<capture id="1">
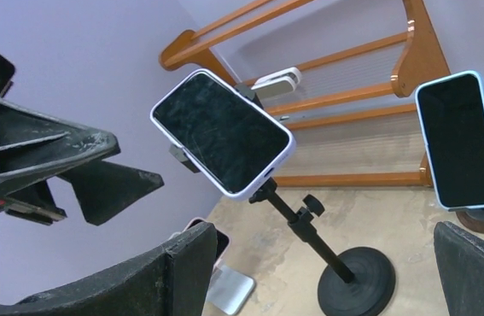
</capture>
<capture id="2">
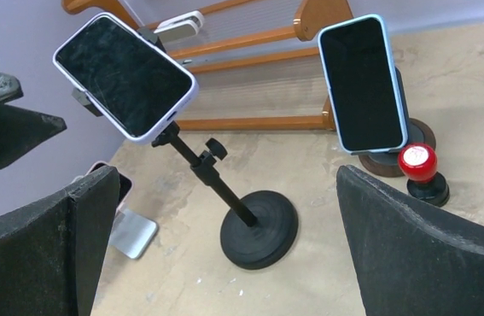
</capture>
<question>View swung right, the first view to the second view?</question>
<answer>yes</answer>
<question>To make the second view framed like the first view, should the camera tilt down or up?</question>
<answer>up</answer>
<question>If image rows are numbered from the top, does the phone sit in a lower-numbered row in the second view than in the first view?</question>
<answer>yes</answer>
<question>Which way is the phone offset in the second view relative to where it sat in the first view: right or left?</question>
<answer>left</answer>
